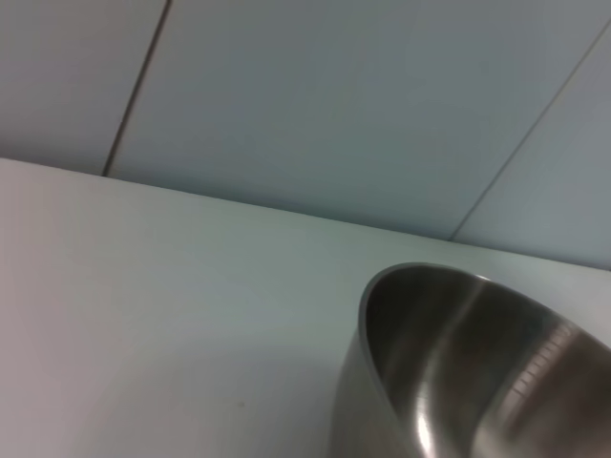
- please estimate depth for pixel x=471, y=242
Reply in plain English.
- 26.5 inches.
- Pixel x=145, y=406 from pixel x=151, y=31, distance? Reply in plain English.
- About 9.4 inches apart.
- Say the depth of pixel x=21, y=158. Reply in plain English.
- The depth is 15.5 inches.
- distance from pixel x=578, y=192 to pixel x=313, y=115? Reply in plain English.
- It's about 16.0 inches.
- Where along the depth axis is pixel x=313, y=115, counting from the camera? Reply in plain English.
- That's 18.4 inches.
